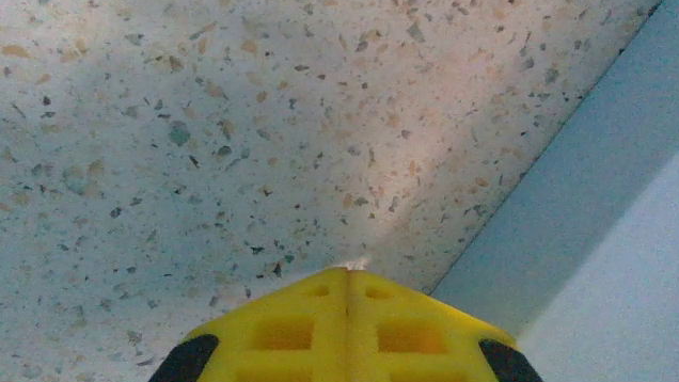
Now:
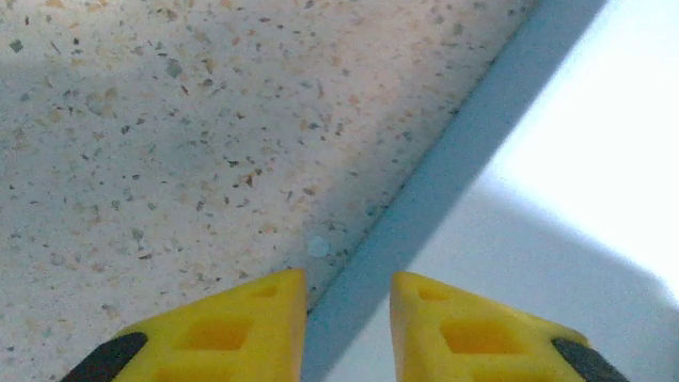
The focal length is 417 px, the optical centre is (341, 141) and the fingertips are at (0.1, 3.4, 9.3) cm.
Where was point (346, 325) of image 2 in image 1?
out of view
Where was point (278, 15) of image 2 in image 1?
[318, 61]
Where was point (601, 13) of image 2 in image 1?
out of view
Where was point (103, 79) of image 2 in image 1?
[84, 149]
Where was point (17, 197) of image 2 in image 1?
out of view
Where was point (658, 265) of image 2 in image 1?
out of view
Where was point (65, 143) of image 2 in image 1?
[37, 231]
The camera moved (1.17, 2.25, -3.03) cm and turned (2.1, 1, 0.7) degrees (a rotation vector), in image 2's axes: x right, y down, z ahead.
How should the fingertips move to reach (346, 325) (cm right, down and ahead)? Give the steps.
Match in image 1: out of view, so can't triangulate
Depth ≈ 12.8 cm
Right of the camera = (x − centre x) × depth / focal length = (346 − 341) × 12.8 / 417 = 0.2 cm
Down from the camera = (y − centre y) × depth / focal length = (325 − 141) × 12.8 / 417 = 5.6 cm
Offset = (right, down, depth) − fingertips = (0.2, 5.6, 12.8) − (0.1, 3.4, 9.3) = (0.1, 2.2, 3.5) cm
Is that point where the fingertips would close? no
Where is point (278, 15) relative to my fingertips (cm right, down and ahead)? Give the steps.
Match in image 1: (318, 61)
Lens distortion: small
Without the rotation = (318, 61) rotated by (-2.1, -1, -0.7) degrees = (310, 77)
Parallax in y = 77 − 15 = 62 px
Pixels from centre = 77 − 141 = -64 px
Depth = (focal length × move down − pixels from centre × move ahead) / parallax = (417 × 2.25 − (-64) × (-3.03)) / 62 = (938.25 − 193.92) / 62 = 744.33 / 62 = 12.0 cm
Right of the camera = (x − centre x) × depth / focal length = (278 − 341) × 12.0 / 417 = -1.8 cm
Down from the camera = (y − centre y) × depth / focal length = (15 − 141) × 12.0 / 417 = -3.6 cm
Offset = (right, down, depth) − fingertips = (-1.8, -3.6, 12.0) − (0.1, 3.4, 9.3) = (-1.9, -7.0, 2.7) cm
Is that point where the fingertips would close? no
